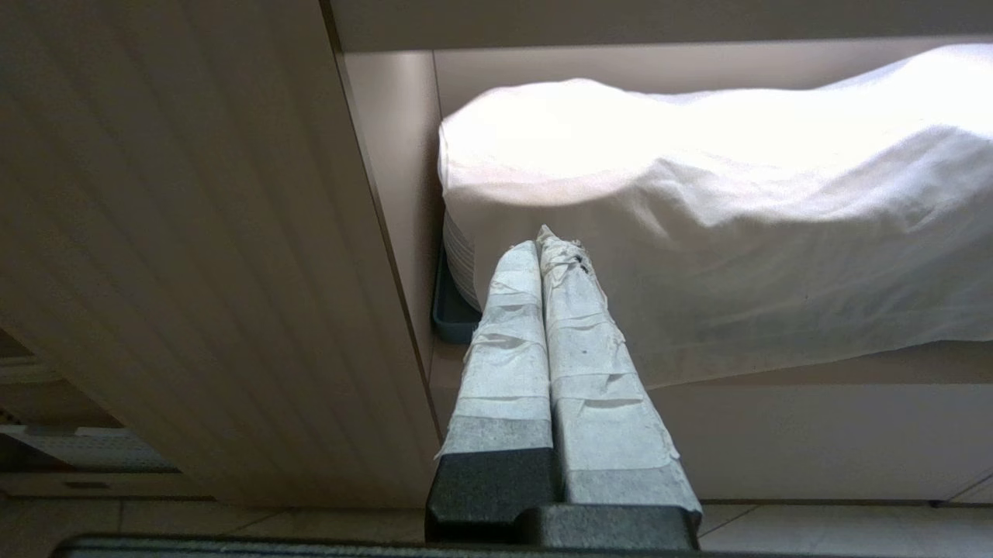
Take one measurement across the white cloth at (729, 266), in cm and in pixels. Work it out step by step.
True span ≈ 33.1 cm
Edges: (714, 92), (739, 373)
Span in pixels = √((739 − 714)² + (373 − 92)²) = 282 px
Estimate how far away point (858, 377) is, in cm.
56.2
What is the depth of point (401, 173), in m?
0.431
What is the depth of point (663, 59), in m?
0.624
